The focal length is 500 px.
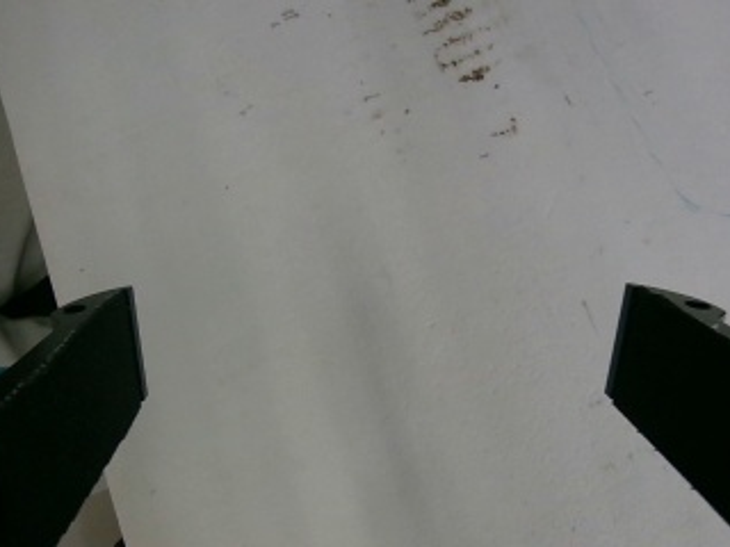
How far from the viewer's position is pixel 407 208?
0.807ft

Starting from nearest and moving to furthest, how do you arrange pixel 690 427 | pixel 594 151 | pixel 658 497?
pixel 690 427, pixel 658 497, pixel 594 151

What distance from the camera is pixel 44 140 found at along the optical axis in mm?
248

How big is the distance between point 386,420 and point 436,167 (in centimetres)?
12.4

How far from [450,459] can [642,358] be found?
150mm

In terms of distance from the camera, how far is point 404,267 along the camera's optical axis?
0.241 metres

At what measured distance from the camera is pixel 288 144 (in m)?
0.250

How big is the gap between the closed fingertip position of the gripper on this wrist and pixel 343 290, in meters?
0.126

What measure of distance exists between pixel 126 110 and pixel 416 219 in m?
0.162

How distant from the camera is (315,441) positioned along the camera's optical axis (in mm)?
227

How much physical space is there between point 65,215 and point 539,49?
0.258 m

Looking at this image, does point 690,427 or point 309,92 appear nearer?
point 690,427

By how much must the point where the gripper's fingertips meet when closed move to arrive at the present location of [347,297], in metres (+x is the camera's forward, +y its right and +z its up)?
(0.126, -0.007, -0.005)

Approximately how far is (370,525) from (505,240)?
0.146m

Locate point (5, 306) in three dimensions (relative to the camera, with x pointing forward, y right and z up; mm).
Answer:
(433, -335, -31)

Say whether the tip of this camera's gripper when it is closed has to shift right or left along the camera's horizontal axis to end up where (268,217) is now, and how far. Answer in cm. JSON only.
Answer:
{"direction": "left", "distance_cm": 4.7}

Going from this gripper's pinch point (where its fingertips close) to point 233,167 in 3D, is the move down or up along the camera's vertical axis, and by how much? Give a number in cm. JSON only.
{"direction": "up", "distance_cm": 6.0}

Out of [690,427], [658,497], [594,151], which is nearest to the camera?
[690,427]

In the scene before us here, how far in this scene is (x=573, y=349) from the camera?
23.7 centimetres

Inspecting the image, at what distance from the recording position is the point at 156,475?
22.3cm

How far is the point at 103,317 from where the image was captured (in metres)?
0.081

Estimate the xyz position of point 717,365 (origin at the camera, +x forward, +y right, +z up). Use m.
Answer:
(0.079, 0.053, -0.014)

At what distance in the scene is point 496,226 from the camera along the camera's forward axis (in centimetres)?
24.6

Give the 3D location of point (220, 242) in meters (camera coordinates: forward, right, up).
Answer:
(0.241, -0.072, 0.015)

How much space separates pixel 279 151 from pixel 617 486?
0.220 m

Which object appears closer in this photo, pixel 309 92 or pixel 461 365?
pixel 461 365

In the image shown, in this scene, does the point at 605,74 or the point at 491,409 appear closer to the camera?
the point at 491,409
